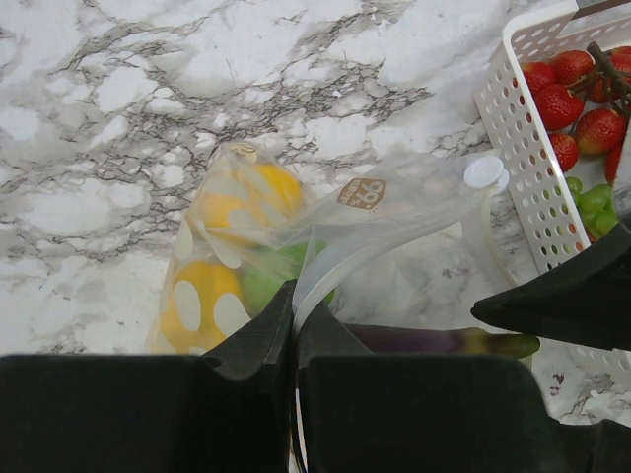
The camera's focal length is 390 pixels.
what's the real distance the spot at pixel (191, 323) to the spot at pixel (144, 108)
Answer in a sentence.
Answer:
The Euclidean distance from the spot at pixel (191, 323) to the spot at pixel (144, 108) measures 21.4 centimeters.
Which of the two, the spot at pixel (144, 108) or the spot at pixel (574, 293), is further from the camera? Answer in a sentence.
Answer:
Of the two, the spot at pixel (144, 108) and the spot at pixel (574, 293), the farther is the spot at pixel (144, 108).
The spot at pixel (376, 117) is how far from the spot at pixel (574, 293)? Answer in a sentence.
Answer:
The spot at pixel (574, 293) and the spot at pixel (376, 117) are 26.1 centimeters apart.
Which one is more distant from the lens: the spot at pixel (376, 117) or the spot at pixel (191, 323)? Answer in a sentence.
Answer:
Looking at the spot at pixel (376, 117) and the spot at pixel (191, 323), the one further back is the spot at pixel (376, 117).
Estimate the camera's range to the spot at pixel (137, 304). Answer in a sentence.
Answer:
The scene depth at the spot at pixel (137, 304) is 34.4 centimeters.
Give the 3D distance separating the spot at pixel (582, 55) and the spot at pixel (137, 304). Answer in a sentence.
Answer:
The vector from the spot at pixel (582, 55) to the spot at pixel (137, 304) has a length of 44.7 centimeters.
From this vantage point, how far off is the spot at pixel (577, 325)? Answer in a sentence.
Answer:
The distance from the camera to the spot at pixel (577, 325) is 16.4 centimeters.
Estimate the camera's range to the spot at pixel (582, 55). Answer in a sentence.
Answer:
The scene depth at the spot at pixel (582, 55) is 33.1 centimeters.
